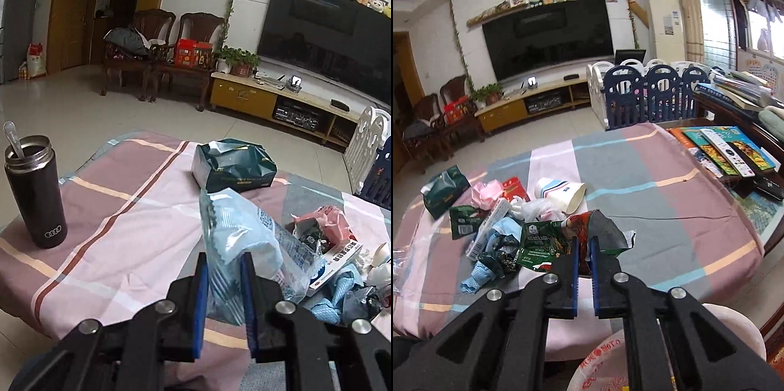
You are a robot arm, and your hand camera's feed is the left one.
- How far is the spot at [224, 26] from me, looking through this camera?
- Somewhere near 225.8 centimetres.
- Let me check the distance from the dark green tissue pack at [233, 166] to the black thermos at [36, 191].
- Somewhere around 34.5 centimetres.
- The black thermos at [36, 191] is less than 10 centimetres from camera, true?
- no
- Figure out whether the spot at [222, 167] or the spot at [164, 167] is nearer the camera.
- That would be the spot at [222, 167].
